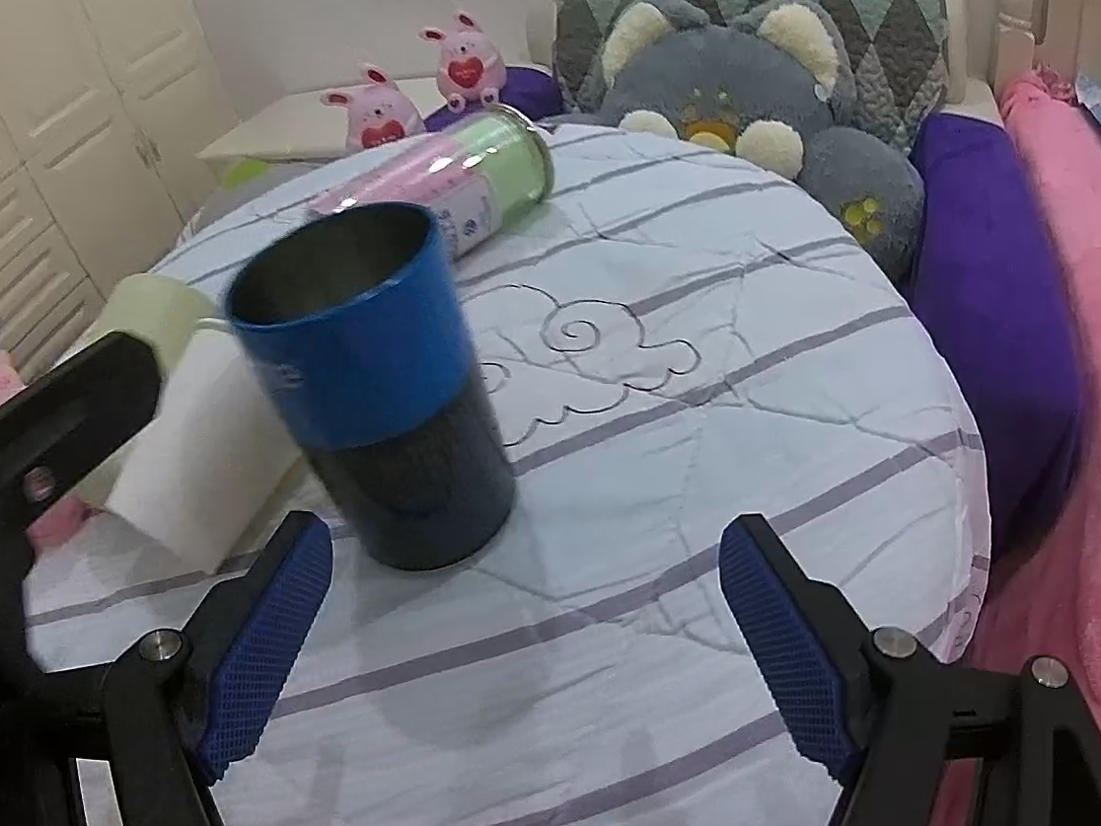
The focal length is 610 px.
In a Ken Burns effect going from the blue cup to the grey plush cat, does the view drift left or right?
right
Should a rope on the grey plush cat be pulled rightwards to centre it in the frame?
no
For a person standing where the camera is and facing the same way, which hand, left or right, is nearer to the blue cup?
left
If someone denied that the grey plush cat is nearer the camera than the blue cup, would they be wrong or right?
right
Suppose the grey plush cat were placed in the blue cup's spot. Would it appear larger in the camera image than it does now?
yes
